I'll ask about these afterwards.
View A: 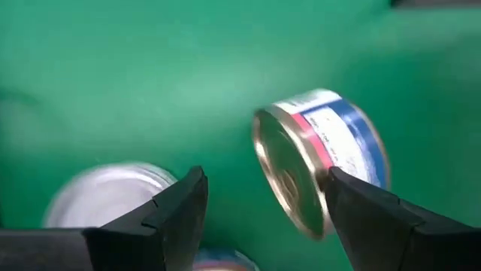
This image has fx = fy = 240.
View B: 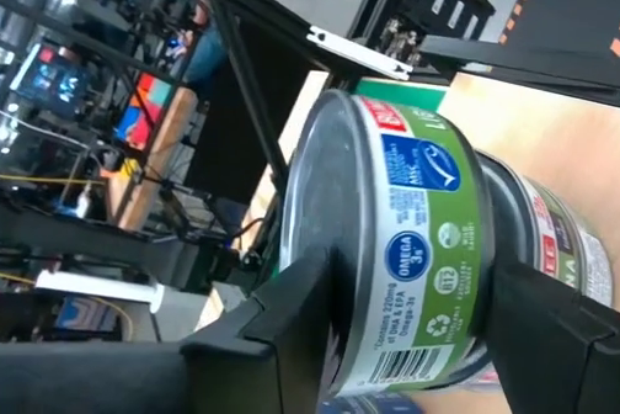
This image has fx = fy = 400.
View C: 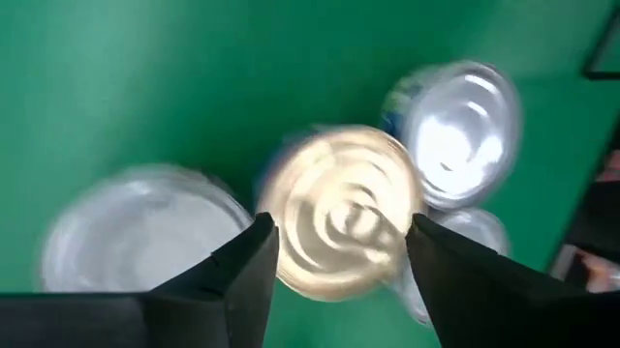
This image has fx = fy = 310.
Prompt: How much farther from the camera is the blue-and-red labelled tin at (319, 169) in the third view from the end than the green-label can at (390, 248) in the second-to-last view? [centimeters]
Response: 2.2cm

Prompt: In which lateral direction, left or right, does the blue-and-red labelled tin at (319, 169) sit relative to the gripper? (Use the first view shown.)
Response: right

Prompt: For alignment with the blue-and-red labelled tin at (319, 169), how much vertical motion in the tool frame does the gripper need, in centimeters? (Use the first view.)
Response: 0.6cm up

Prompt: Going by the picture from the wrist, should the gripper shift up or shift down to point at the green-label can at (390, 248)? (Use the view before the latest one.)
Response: up

